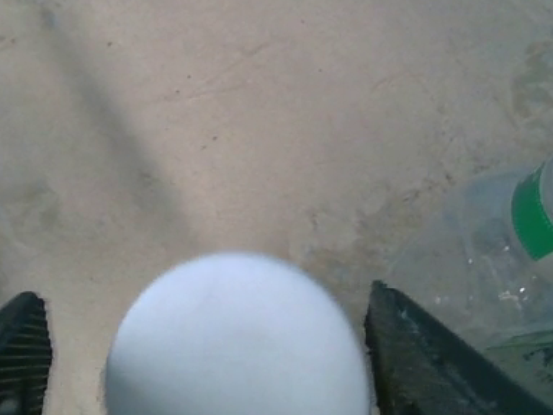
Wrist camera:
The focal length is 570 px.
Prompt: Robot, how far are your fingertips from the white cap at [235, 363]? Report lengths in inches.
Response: 0.5

